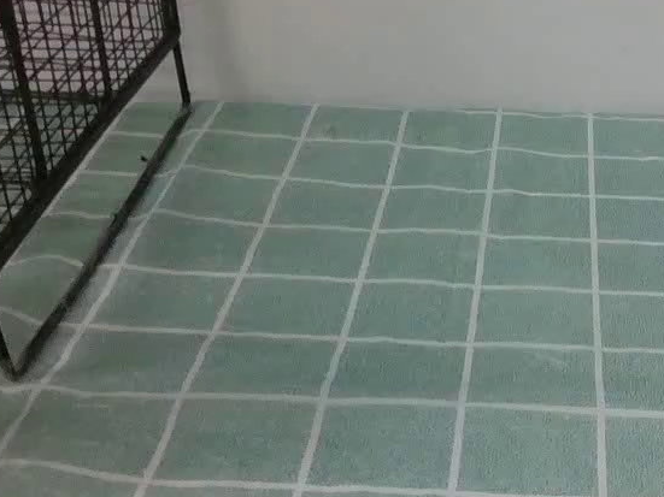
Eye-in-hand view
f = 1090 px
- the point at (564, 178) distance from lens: 52 cm
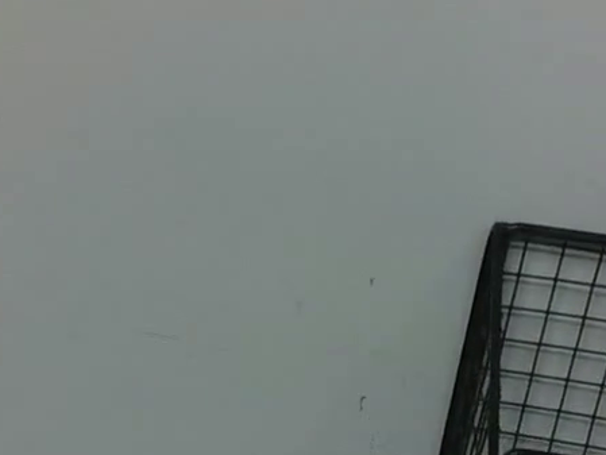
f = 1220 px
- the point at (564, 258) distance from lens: 43 cm
